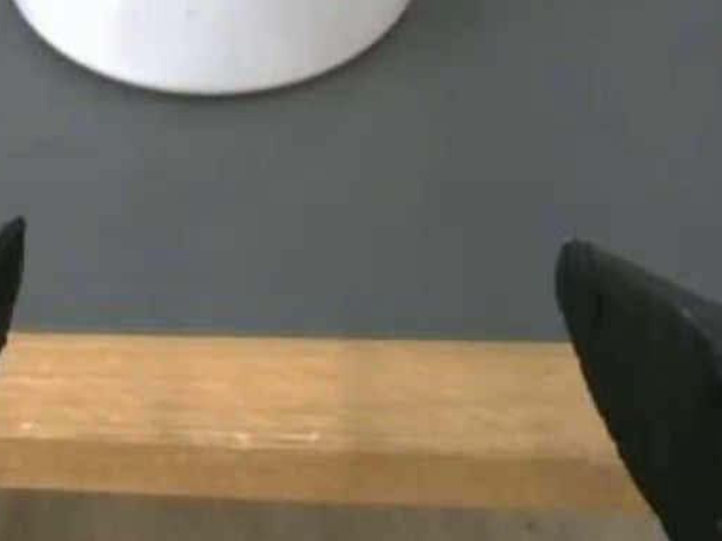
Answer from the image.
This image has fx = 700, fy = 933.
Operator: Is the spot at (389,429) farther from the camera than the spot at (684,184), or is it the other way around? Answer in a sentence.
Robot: Comparing the spot at (389,429) with the spot at (684,184), the object at greater depth is the spot at (684,184).
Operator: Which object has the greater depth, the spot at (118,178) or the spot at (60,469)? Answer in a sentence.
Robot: Comparing how far the spot at (118,178) and the spot at (60,469) are from the camera, the farther is the spot at (118,178).
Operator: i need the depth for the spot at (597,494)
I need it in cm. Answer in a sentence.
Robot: Looking through the camera, the spot at (597,494) is about 20.1 cm away.
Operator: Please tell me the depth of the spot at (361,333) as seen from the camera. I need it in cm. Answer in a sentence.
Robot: From the viewpoint of this photo, the spot at (361,333) is 20.3 cm away.
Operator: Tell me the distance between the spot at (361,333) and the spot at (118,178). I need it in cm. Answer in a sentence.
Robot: From the spot at (361,333) to the spot at (118,178) it is 8.9 cm.
